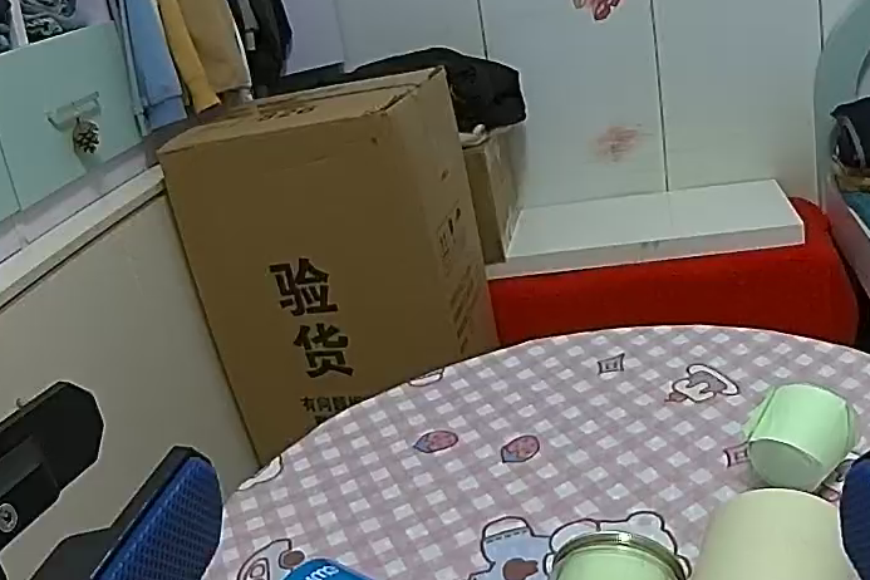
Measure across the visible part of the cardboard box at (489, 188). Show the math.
Actual size ≈ 29.1 cm
Edge pixels: (486, 263), (493, 131)
Size in pixels = sqrt((493 - 486)^2 + (263 - 131)^2) = 132 px
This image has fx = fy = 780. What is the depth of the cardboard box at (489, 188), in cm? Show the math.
Depth = focal length * actual size / size in pixels = 780 * 29.1 / 132 = 172.0 cm
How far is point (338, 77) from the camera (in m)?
1.809
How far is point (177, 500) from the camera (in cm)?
9.6
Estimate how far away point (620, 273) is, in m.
1.568
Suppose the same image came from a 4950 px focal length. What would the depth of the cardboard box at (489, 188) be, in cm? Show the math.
Depth = focal length * actual size / size in pixels = 4950 * 29.1 / 132 = 1091.2 cm
